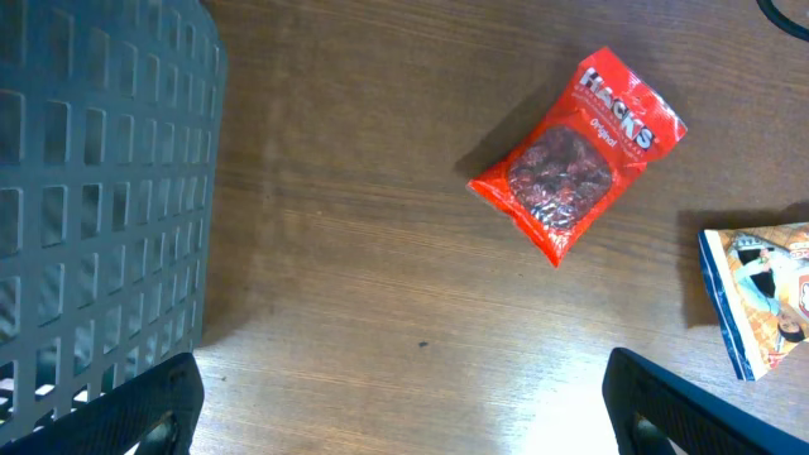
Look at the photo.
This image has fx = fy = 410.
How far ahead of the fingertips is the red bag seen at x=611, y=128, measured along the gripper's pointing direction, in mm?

Around 283 mm

